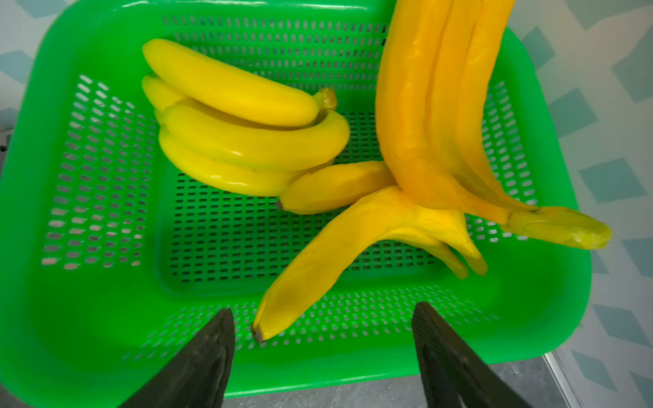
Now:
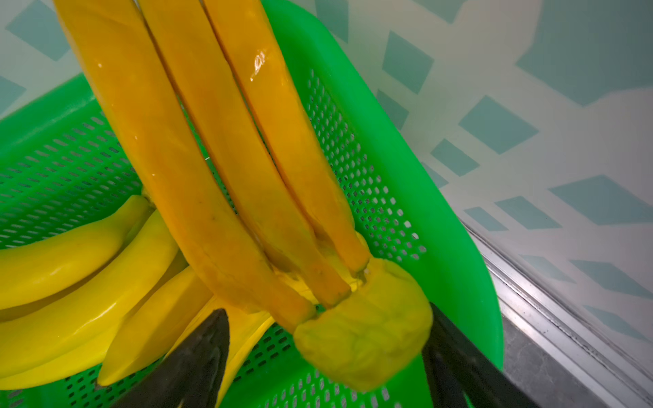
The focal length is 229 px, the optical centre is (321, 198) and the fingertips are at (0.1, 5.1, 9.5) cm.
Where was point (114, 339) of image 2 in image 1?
[290, 182]
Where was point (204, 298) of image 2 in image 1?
[364, 189]
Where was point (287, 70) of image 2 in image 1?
[492, 69]
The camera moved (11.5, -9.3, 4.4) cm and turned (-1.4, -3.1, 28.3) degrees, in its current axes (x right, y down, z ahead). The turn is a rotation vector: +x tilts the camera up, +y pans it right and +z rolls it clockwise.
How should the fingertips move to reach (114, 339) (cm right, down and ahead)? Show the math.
Same point in image 1: (290, 182)
Lens distortion: small
Corrected for the turn = (290, 182) rotated by (1.4, 3.1, -28.3) degrees = (297, 190)
Parallax in x = 297 - 114 = 183 px
Pixels from centre = 297 - 321 = -24 px
Depth = (focal length · move right - pixels from centre · move ahead) / parallax = (229 · 11.5 - (-24) · 4.4) / 183 = (2633.5 - (-105.6)) / 183 = 2739.1 / 183 = 15.0 cm
Right of the camera ≈ -13.6 cm
Down from the camera ≈ 8.7 cm
From the fingertips = (right, down, depth) - fingertips = (-13.6, 8.7, 15.0) - (0.1, 5.1, 9.5) = (-13.7, 3.6, 5.5) cm
Between the fingers? no
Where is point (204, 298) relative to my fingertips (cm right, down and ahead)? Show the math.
Same point in image 1: (364, 189)
Lens distortion: small
Corrected for the turn = (364, 189) rotated by (1.4, 3.1, -28.3) degrees = (366, 161)
Parallax in x = 366 - 204 = 162 px
Pixels from centre = 366 - 321 = 45 px
Depth = (focal length · move right - pixels from centre · move ahead) / parallax = (229 · 11.5 - 45 · 4.4) / 162 = (2633.5 - 198) / 162 = 2435.5 / 162 = 15.0 cm
Right of the camera ≈ -7.6 cm
Down from the camera ≈ 6.1 cm
From the fingertips = (right, down, depth) - fingertips = (-7.6, 6.1, 15.0) - (0.1, 5.1, 9.5) = (-7.7, 1.0, 5.5) cm
Between the fingers? no
